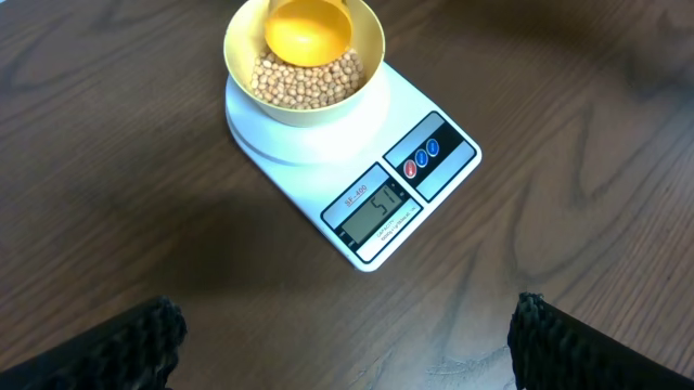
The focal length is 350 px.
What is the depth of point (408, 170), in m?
0.296
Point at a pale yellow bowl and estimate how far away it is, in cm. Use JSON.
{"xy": [244, 38], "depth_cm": 27.9}
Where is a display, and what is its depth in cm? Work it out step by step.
Location: (384, 202)
Opposite edges: (350, 236), (393, 193)
Apparent size = sqrt((393 - 350)^2 + (236 - 193)^2) = 61 px
Actual size: about 5.0 cm
Distance from the camera = focal length * actual size / apparent size = 350 * 5.0 / 61 = 28.7 cm
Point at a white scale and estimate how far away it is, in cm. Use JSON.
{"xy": [367, 169], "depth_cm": 29.3}
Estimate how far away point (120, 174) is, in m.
0.310
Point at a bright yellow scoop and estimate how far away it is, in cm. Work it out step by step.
Location: (309, 23)
Opposite edges: (265, 33), (351, 33)
Apparent size = 351 - 265 = 86 px
Actual size: about 6.5 cm
Distance from the camera = focal length * actual size / apparent size = 350 * 6.5 / 86 = 26.5 cm
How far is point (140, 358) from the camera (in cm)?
7.7
